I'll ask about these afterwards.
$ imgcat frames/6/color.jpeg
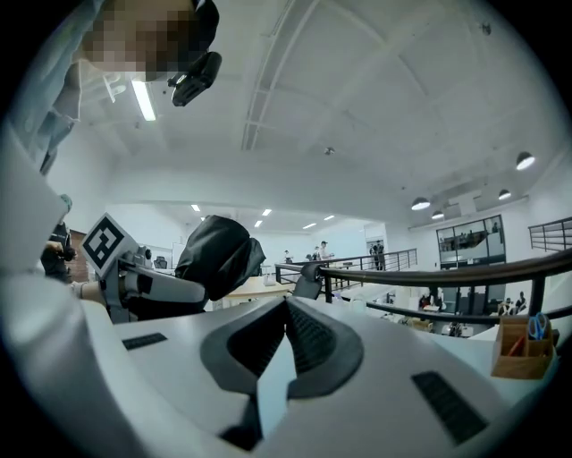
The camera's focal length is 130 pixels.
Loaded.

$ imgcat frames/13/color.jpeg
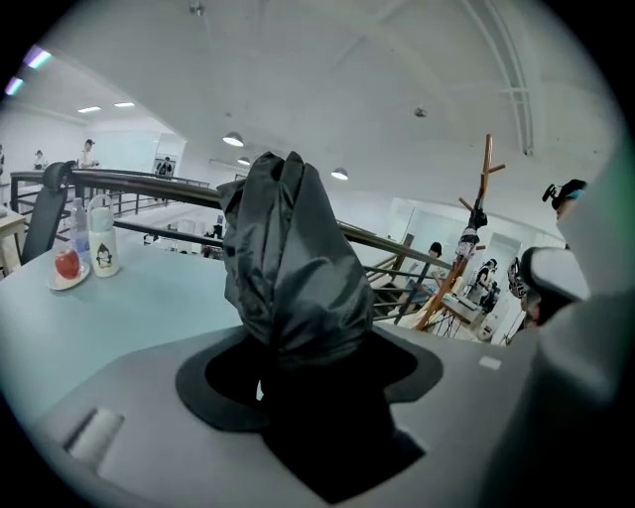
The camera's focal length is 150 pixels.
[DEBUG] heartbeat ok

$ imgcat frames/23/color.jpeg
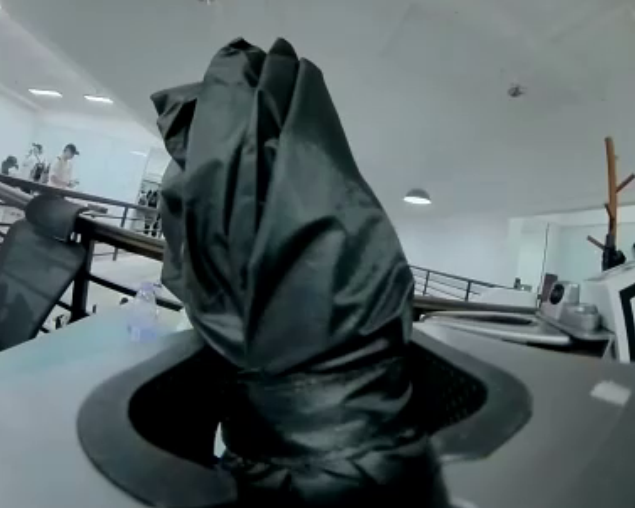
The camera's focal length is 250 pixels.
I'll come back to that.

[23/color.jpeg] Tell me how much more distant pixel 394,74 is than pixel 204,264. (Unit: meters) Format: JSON {"estimate_m": 2.79}
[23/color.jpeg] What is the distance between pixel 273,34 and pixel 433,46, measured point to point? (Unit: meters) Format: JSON {"estimate_m": 2.06}
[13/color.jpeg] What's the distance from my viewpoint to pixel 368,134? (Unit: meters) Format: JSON {"estimate_m": 3.20}
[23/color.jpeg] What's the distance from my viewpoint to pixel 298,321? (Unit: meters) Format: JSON {"estimate_m": 0.09}
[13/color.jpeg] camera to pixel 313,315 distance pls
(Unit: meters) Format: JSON {"estimate_m": 0.09}
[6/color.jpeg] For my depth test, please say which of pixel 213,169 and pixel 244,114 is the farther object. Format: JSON {"estimate": "pixel 213,169"}
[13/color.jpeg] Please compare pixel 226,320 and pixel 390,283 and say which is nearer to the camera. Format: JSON {"estimate": "pixel 226,320"}
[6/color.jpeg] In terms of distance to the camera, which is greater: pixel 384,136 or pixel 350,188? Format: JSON {"estimate": "pixel 350,188"}
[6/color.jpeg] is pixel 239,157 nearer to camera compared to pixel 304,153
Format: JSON {"estimate": true}
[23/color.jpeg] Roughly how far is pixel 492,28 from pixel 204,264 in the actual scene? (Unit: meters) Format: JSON {"estimate_m": 3.31}
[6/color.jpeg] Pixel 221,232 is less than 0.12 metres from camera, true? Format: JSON {"estimate": false}
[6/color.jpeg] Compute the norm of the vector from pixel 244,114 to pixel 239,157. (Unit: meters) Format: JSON {"estimate_m": 0.94}
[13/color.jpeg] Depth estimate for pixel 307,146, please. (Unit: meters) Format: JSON {"estimate_m": 4.57}
